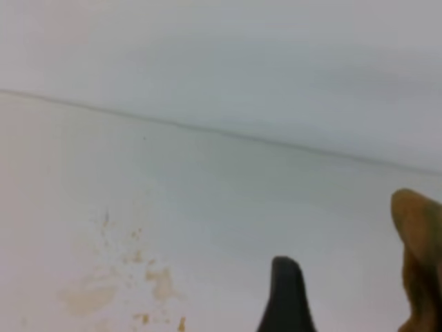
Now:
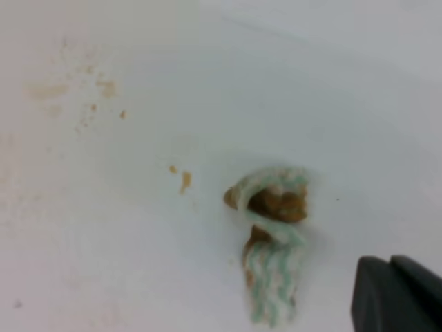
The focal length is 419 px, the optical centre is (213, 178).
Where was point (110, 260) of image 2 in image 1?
out of view
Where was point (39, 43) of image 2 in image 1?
[79, 227]
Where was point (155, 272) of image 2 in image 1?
out of view
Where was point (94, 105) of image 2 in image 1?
[146, 315]
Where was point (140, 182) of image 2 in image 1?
out of view
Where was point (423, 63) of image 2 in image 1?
out of view
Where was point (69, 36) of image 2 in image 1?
[111, 210]
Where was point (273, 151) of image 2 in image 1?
out of view
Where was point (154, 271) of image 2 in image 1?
out of view
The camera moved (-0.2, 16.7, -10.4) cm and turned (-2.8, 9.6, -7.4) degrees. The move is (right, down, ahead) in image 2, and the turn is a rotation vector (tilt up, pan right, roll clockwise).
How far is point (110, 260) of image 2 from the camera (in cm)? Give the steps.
In image 1: out of view, so can't triangulate
Depth ≈ 37.0 cm
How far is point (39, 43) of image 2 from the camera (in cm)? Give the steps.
In image 1: (79, 227)
Lens distortion: small
Corrected for the turn = (79, 227) rotated by (2.8, -9.6, 7.4) degrees = (-7, 186)
Disparity in y = 186 − 43 = 143 px
Pixels from centre = 186 − 178 = 8 px
Depth = (focal length × move down − pixels from centre × move ahead) / disparity = (419 × 16.7 − 8 × (-10.4)) / 143 = (6997.3 − (-83.2)) / 143 = 7080.5 / 143 = 49.5 cm
